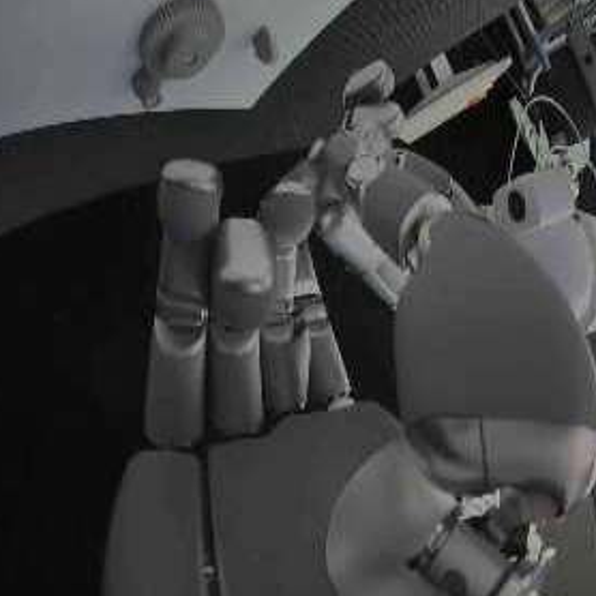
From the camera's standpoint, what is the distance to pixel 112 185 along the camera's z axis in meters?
0.29

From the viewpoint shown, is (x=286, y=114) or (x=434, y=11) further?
(x=286, y=114)

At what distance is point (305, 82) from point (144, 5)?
265mm

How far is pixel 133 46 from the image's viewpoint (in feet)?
0.47

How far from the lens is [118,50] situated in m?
0.14

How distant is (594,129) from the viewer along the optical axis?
0.59 m

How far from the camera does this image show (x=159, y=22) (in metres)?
0.13

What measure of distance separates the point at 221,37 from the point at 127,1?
0.07 m

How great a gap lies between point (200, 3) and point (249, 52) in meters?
0.09

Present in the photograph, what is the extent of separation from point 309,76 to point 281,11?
0.15 metres

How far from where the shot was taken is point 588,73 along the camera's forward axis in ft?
1.73

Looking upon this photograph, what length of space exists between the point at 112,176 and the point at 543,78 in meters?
1.42

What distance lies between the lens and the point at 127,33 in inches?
5.20

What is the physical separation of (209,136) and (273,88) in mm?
96

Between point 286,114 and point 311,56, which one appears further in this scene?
point 286,114

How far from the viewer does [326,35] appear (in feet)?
0.85

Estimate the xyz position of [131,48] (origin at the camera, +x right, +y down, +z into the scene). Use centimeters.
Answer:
(-11.6, -12.2, 14.5)

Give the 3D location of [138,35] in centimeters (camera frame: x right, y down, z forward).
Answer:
(-11.0, -12.5, 13.9)

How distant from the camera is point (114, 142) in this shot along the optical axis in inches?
9.02

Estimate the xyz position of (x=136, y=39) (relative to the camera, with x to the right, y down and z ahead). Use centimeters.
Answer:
(-11.2, -12.4, 14.1)
